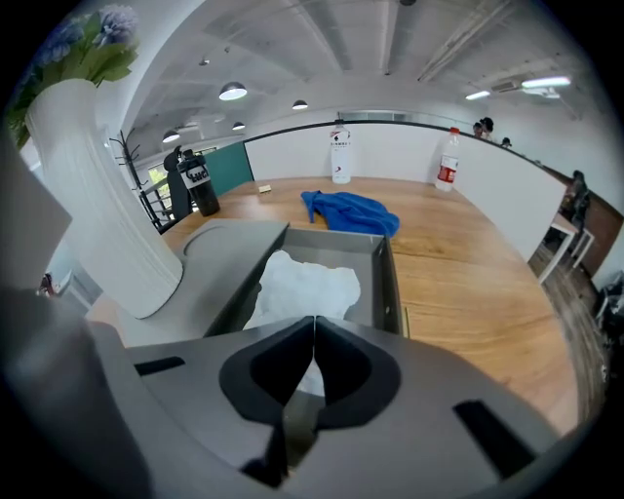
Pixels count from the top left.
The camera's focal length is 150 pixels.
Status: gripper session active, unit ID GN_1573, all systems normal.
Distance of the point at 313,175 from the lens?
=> 62.1 cm
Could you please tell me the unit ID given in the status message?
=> The unit ID is GN_1573.
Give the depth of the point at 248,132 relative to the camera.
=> 559.4 cm
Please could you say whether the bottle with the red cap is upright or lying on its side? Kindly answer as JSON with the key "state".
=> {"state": "upright"}
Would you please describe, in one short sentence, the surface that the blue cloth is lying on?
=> The blue cloth is lying on a wooden tabletop, partly beside a grey tray.
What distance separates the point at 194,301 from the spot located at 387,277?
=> 20.4 cm
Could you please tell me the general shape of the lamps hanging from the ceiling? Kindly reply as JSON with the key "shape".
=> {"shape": "dome"}
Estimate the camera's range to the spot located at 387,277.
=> 14.9 cm
